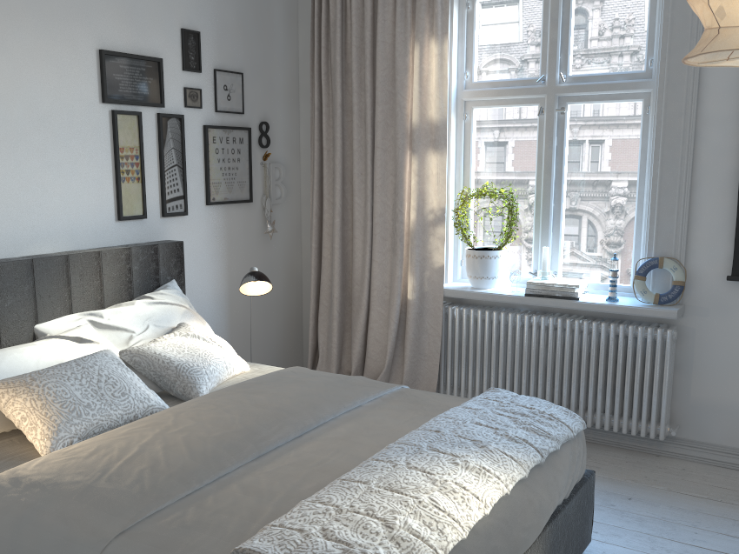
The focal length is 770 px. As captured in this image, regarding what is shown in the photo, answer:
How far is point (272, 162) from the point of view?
455 cm

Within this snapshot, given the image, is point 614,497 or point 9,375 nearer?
point 9,375

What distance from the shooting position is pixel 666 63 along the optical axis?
3.61 metres

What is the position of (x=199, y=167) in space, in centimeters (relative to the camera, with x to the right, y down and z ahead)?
(-89, -57, 404)

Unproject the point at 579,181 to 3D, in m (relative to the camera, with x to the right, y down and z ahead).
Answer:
(1.08, -0.49, 4.02)

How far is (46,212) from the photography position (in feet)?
10.7

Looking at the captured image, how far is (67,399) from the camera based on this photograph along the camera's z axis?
8.03 feet

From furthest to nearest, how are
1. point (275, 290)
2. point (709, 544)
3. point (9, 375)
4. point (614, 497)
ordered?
point (275, 290)
point (614, 497)
point (709, 544)
point (9, 375)

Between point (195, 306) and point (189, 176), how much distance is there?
684mm

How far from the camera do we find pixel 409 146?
13.6 feet

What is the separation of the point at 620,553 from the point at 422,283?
5.86ft

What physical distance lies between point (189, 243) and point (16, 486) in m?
2.07

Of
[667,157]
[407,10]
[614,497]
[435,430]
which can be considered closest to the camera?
[435,430]

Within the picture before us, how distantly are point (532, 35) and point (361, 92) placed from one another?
3.08 ft

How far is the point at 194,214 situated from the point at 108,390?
63.5 inches

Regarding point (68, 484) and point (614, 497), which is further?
point (614, 497)

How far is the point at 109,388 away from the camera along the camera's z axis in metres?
2.59

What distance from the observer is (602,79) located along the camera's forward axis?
3.88 m

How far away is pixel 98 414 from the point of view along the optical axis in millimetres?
2480

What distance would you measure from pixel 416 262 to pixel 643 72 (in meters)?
1.44

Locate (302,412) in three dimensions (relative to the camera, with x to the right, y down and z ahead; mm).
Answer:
(-224, 457, 2575)

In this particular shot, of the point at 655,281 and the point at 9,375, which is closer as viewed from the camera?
the point at 9,375

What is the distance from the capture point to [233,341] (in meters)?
4.36
